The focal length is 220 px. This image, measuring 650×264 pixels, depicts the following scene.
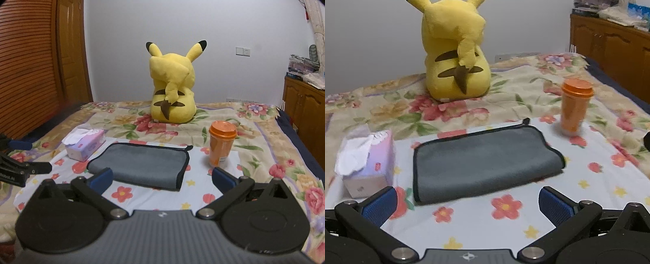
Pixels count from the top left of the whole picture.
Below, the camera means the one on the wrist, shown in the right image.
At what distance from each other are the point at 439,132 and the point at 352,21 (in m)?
1.370

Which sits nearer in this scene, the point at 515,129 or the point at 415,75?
the point at 515,129

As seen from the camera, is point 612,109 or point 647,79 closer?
point 612,109

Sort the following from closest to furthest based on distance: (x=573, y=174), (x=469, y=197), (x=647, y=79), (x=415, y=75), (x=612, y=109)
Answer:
1. (x=469, y=197)
2. (x=573, y=174)
3. (x=612, y=109)
4. (x=415, y=75)
5. (x=647, y=79)

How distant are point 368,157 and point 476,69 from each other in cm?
47.7

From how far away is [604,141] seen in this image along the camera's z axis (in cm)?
52.4

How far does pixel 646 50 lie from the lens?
3.584 ft

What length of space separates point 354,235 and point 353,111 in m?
0.809

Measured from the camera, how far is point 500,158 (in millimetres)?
458

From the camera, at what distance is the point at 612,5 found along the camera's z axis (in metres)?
1.455

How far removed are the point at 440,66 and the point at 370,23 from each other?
1.112 meters

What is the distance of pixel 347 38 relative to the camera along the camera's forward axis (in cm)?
132.0

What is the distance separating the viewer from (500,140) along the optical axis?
0.519m

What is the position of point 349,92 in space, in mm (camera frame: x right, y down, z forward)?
(-632, -187, 860)

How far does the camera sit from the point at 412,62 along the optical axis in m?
1.600

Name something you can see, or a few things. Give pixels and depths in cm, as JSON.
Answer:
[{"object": "tissue box", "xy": [368, 161], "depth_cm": 37.6}, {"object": "orange lidded cup", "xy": [573, 110], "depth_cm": 50.3}, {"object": "grey towel", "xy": [485, 161], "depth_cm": 45.1}, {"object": "yellow Pikachu plush", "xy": [457, 50], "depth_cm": 69.3}, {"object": "light flowered cloth", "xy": [600, 193], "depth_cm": 38.3}]

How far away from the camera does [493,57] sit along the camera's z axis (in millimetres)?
1810

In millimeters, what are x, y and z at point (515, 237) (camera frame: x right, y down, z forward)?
(47, 165, 317)
